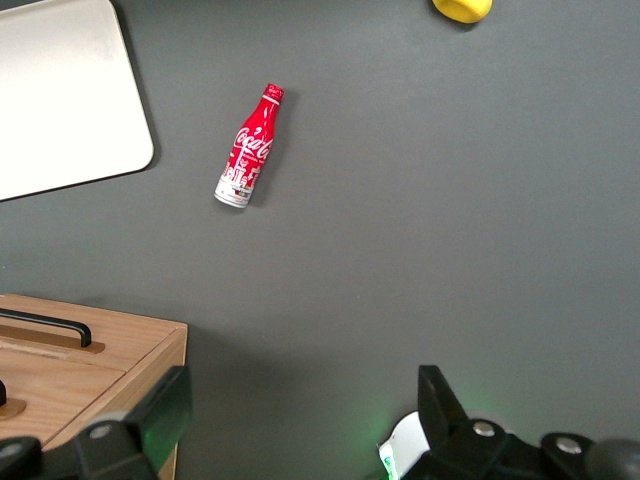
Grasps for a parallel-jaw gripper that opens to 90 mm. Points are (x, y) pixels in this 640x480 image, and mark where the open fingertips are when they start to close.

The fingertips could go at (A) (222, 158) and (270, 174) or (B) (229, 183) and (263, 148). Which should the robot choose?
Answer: A

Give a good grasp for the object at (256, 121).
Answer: [[233, 136], [275, 156]]

